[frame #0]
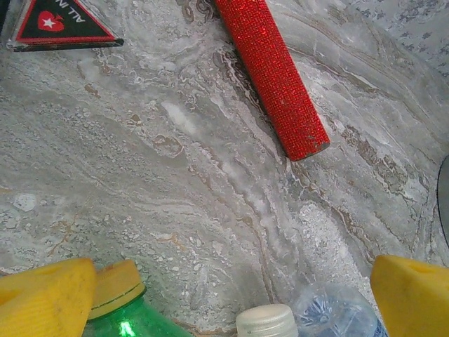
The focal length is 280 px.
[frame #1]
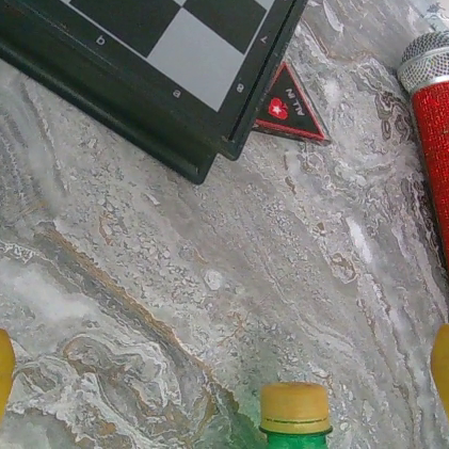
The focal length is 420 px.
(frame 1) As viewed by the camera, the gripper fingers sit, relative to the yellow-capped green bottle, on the left.
